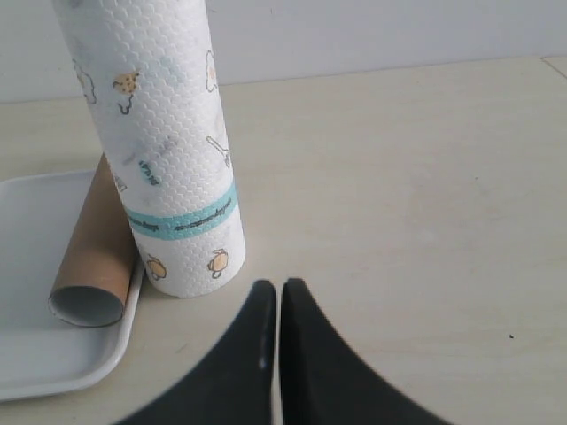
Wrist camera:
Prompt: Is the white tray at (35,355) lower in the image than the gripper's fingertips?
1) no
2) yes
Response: 2) yes

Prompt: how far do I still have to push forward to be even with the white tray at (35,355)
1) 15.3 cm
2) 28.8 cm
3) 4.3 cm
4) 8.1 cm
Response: 1) 15.3 cm

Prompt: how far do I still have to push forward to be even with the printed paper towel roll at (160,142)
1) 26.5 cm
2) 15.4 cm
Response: 2) 15.4 cm

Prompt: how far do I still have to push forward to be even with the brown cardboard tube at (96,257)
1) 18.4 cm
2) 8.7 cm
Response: 1) 18.4 cm

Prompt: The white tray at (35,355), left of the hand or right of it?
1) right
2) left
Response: 2) left

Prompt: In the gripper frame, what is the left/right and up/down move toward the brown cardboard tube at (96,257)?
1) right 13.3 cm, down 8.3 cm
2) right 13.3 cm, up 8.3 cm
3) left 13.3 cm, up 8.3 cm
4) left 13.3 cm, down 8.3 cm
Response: 4) left 13.3 cm, down 8.3 cm

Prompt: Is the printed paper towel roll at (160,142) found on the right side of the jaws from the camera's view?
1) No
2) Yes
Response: 1) No

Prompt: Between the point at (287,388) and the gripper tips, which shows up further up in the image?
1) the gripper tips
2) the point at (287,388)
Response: 1) the gripper tips

